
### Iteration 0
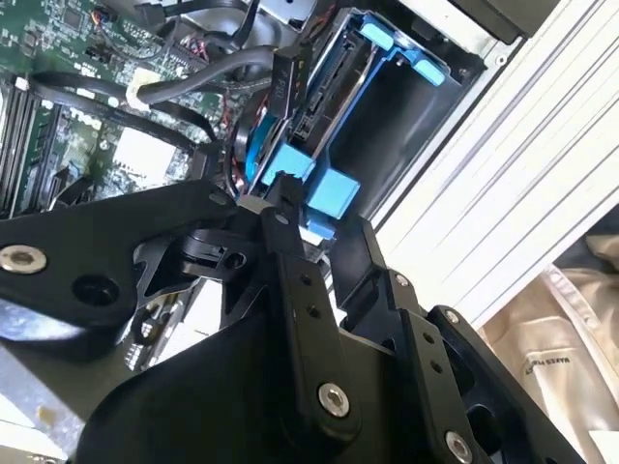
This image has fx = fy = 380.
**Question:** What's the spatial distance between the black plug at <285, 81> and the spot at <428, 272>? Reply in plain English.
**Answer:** The spot at <428, 272> lies at a distance from the black plug at <285, 81> of about 362 millimetres.

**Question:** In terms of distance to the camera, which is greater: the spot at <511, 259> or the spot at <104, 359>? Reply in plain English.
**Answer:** From the camera's viewpoint, the farther of the spot at <511, 259> and the spot at <104, 359> is the spot at <511, 259>.

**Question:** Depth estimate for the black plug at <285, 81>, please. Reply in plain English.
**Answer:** The estimated depth of the black plug at <285, 81> from the camera is 132 millimetres.


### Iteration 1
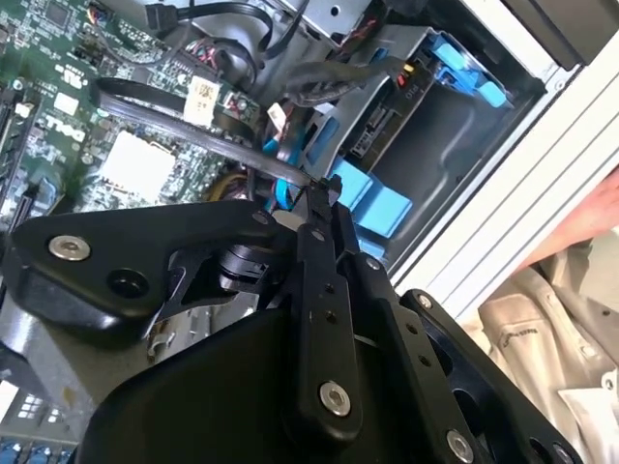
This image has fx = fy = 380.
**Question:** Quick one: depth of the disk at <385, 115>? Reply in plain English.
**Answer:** The camera sees the disk at <385, 115> at a depth of 194 millimetres.

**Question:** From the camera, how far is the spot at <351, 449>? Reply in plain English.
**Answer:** From where the picture was taken, the spot at <351, 449> is about 63 millimetres away.


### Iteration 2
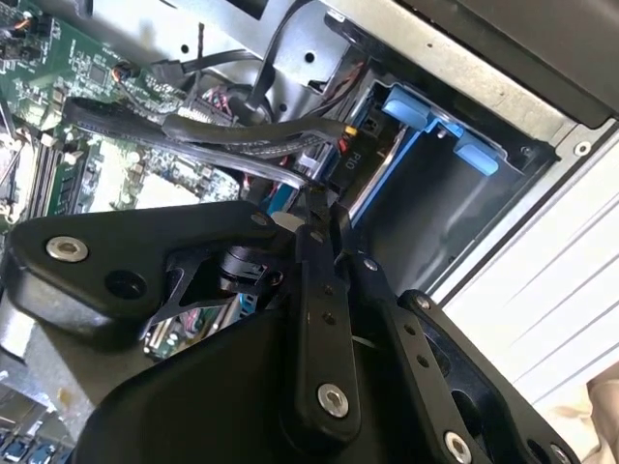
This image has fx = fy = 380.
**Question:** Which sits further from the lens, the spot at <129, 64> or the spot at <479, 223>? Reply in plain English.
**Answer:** Given the spot at <479, 223> and the spot at <129, 64>, the farther one from the lens is the spot at <129, 64>.

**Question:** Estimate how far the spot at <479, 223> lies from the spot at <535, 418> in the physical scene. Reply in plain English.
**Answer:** In the real scene, the spot at <535, 418> and the spot at <479, 223> are separated by 94 millimetres, point to point.

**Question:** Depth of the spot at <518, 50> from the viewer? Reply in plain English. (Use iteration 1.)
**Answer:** Relative to the camera, the spot at <518, 50> sits at a depth of 173 millimetres.

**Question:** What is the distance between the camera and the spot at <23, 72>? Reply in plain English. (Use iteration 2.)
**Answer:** The distance from the camera to the spot at <23, 72> is 285 millimetres.

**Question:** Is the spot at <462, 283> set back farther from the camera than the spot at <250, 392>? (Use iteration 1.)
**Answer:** yes

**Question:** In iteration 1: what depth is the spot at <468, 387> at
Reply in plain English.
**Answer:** The camera is separated from the spot at <468, 387> by 94 millimetres.

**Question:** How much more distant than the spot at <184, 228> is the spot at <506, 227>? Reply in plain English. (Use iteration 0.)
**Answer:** Depth-wise, the spot at <506, 227> exceeds the spot at <184, 228> by 323 millimetres.

